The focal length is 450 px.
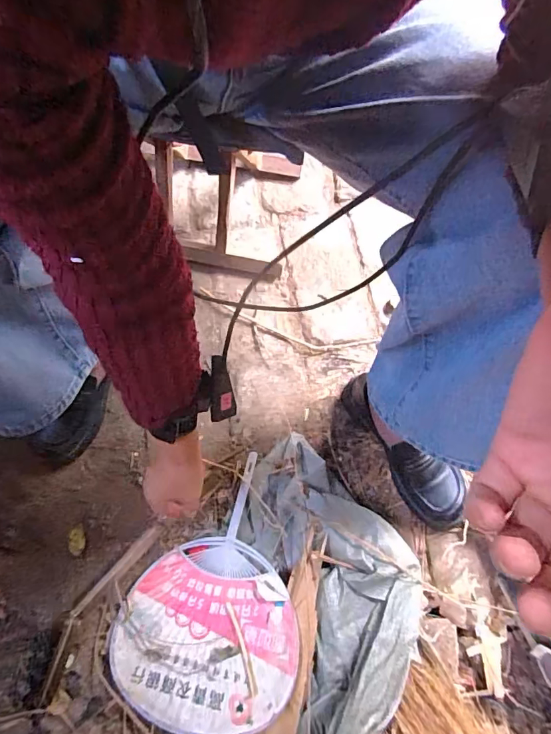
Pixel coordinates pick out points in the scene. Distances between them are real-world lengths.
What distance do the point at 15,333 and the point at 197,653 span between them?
0.431 metres

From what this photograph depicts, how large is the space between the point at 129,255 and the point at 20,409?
0.314m

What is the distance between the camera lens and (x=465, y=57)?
1.056 ft

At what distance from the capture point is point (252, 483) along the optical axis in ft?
2.117

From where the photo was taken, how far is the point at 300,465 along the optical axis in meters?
0.644

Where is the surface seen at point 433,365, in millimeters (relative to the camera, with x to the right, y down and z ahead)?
(163, -2, 467)

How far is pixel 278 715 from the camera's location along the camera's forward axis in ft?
1.690

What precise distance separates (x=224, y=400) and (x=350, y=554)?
272mm

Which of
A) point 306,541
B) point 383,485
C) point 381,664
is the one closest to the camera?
point 381,664

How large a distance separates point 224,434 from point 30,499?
0.940ft

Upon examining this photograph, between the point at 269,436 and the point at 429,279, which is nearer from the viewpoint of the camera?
the point at 429,279

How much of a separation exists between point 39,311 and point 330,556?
1.540ft

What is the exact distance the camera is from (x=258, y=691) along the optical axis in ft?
1.703

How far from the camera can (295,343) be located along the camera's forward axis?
74.8 centimetres

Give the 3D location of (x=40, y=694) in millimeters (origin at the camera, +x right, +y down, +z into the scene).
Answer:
(-282, 393, 553)

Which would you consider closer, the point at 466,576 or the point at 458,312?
the point at 458,312

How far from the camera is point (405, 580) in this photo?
584mm

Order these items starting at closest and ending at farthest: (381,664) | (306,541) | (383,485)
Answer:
(381,664)
(306,541)
(383,485)

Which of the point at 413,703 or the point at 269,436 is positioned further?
the point at 269,436

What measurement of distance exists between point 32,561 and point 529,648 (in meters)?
0.665

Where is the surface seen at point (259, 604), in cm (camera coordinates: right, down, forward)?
(-1.9, 29.4, 56.4)

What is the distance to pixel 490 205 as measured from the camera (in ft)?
0.988

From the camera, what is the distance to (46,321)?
55.4cm
